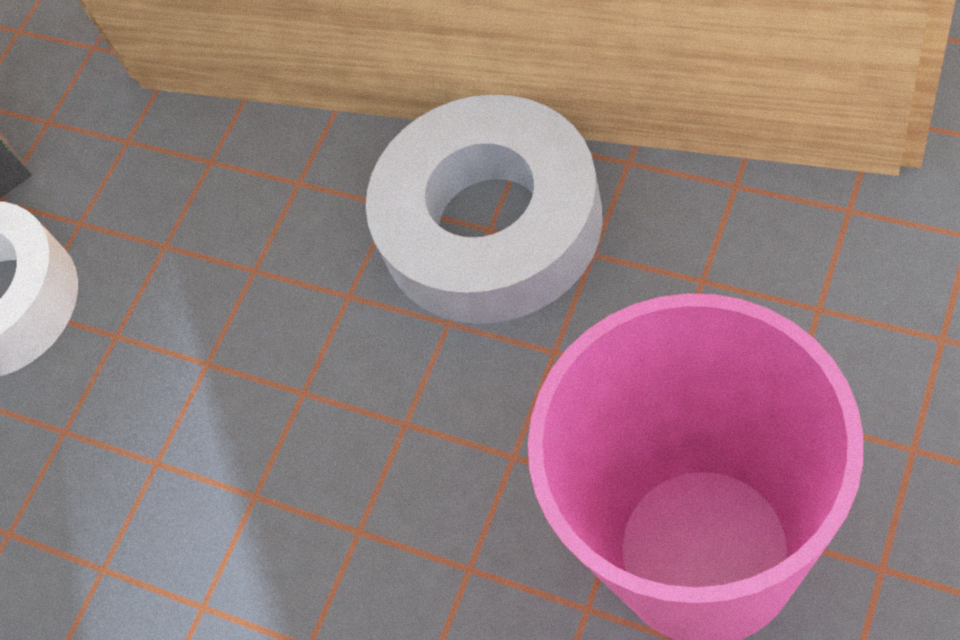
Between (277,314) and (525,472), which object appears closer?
(525,472)

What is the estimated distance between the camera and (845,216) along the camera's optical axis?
360 mm

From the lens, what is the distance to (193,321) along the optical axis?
0.386 m

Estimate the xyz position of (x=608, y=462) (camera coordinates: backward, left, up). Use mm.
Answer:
(-304, -31, -34)

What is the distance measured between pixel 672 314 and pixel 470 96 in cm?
13.8

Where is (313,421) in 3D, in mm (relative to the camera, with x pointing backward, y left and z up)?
(-362, 47, -29)

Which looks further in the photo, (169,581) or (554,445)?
(169,581)

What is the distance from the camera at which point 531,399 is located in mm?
353

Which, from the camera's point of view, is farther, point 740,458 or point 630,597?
point 740,458

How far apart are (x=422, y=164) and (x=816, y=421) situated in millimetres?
150

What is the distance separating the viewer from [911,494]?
32.1cm

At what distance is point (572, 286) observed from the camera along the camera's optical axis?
367mm

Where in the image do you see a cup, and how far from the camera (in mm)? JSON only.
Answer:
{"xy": [697, 459], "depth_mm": 324}

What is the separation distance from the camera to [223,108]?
422mm

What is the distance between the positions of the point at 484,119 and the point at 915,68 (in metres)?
0.122

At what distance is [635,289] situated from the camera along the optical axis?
0.362 m

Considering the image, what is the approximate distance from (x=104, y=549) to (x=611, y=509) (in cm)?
14.5

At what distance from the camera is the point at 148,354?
15.09 inches
